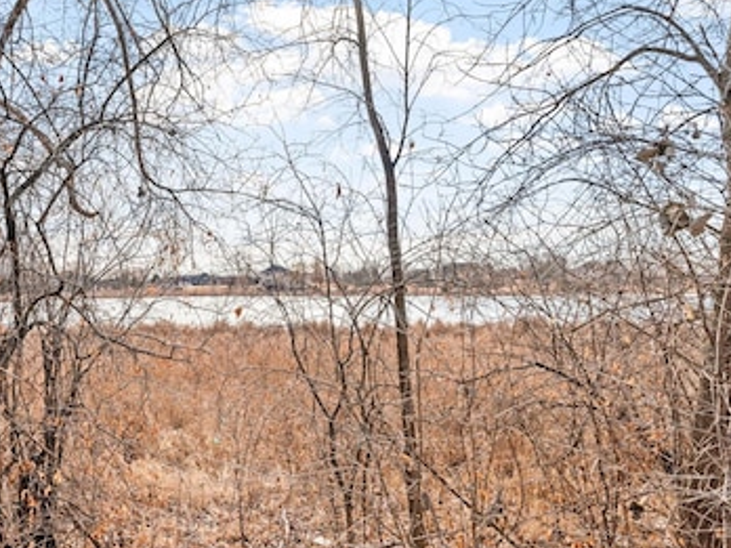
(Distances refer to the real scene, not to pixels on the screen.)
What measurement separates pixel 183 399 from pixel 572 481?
407 centimetres

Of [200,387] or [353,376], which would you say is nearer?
[353,376]

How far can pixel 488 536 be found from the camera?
4.29 metres

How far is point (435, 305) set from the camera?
13.4 ft

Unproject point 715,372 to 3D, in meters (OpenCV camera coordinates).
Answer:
(1.18, 0.33, 3.13)

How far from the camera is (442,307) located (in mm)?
4130

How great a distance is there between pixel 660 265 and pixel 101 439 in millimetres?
2703

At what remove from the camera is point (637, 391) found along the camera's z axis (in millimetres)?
3891

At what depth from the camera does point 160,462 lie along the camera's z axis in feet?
21.4

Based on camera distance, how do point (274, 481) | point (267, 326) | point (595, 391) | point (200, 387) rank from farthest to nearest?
1. point (200, 387)
2. point (274, 481)
3. point (267, 326)
4. point (595, 391)

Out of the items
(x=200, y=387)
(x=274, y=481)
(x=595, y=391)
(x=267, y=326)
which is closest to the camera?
(x=595, y=391)

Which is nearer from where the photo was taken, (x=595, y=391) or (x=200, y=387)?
(x=595, y=391)

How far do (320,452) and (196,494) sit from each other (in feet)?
6.38

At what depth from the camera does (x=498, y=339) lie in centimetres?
434

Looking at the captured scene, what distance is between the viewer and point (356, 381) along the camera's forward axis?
4060 mm

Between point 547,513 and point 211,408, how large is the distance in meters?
3.42

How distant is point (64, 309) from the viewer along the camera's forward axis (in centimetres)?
392

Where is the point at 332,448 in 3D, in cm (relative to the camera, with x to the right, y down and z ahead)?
(-16, 82, 406)

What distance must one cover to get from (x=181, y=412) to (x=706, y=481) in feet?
16.4

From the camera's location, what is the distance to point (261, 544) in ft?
16.1

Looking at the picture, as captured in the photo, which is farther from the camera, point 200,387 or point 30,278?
point 200,387

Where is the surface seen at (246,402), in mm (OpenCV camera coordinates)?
(-726, 778, 5166)

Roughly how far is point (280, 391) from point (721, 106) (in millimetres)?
2637
